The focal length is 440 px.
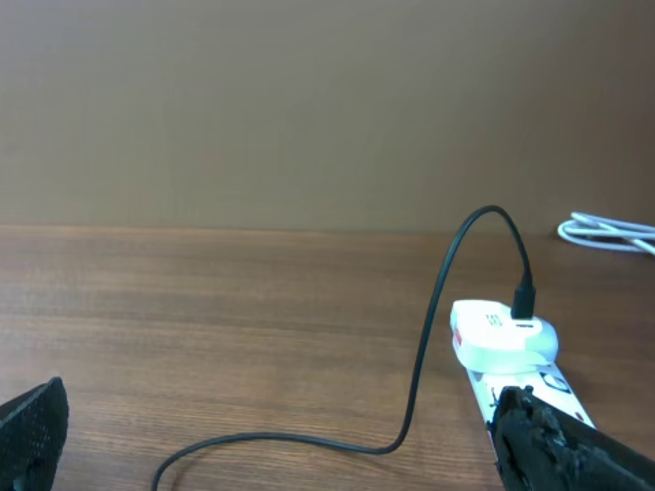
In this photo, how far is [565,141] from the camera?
0.60m

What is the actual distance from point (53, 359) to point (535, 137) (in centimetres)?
60.6

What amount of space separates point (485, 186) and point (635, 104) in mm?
192

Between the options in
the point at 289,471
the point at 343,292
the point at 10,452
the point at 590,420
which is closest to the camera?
the point at 10,452

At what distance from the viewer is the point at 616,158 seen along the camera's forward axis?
60.8 centimetres

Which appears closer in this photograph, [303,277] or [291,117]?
[303,277]

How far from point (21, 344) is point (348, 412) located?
12.23 inches

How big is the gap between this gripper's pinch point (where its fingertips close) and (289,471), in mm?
227

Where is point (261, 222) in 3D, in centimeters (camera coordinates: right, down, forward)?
(-9.8, -3.3, 64.4)

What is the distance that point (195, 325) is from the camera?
427 mm

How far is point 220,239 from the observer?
612mm

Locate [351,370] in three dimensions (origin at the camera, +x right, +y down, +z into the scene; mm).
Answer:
(19, 106, 381)

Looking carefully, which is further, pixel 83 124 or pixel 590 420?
pixel 83 124

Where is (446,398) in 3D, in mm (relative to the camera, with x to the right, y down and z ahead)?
(92, 120, 357)

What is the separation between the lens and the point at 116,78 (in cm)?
55.2

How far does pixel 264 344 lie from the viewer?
406 mm

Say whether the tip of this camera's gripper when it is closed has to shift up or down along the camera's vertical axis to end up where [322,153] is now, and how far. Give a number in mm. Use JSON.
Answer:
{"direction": "up", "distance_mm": 159}

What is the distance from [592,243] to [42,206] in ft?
2.57

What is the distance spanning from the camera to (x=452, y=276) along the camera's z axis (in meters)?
0.54

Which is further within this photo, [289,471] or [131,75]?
[131,75]

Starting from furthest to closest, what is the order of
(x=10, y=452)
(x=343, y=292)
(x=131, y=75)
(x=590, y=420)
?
(x=131, y=75) → (x=343, y=292) → (x=590, y=420) → (x=10, y=452)

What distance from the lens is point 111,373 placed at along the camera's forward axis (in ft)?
1.19

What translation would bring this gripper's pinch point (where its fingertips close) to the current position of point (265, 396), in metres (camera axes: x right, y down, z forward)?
(-0.040, 0.085, 0.255)

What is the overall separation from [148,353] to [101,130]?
0.36 metres

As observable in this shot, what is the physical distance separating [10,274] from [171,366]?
11.54 inches

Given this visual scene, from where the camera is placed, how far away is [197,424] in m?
0.32

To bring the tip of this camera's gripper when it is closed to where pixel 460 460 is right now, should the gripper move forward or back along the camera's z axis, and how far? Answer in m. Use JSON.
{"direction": "forward", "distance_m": 0.212}
